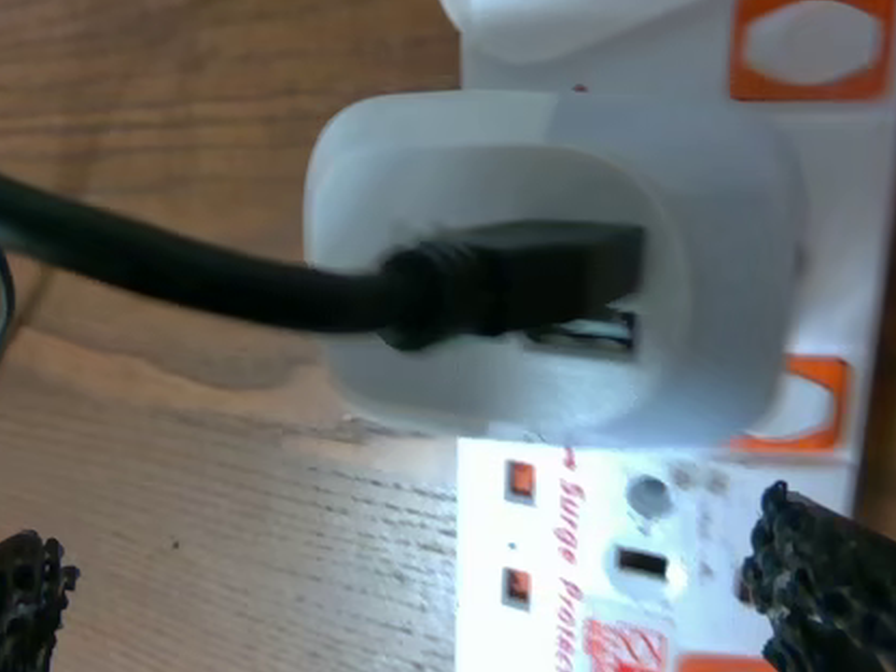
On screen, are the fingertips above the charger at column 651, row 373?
No.
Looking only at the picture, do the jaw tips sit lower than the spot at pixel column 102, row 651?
No.
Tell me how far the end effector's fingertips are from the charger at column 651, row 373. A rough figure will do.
2 in in a straight line.
